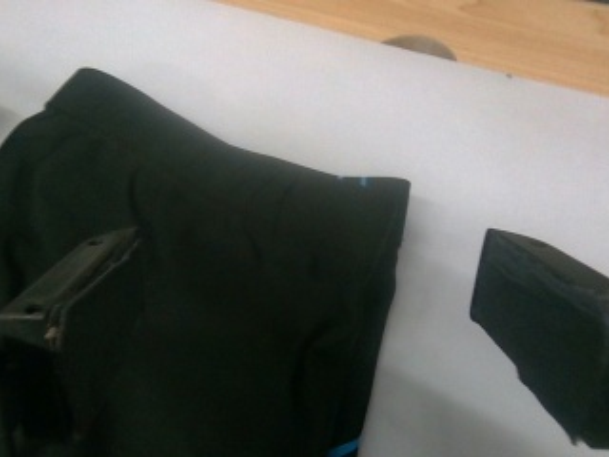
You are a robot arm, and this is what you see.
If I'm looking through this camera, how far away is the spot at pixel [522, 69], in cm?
About 24.0 cm

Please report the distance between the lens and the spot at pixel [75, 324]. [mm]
About 64 mm

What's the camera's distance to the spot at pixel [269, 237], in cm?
About 15.8 cm

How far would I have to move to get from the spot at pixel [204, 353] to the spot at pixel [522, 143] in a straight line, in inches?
About 6.3 in

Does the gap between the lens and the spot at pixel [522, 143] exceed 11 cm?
Yes

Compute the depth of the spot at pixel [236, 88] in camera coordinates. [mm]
About 211 mm

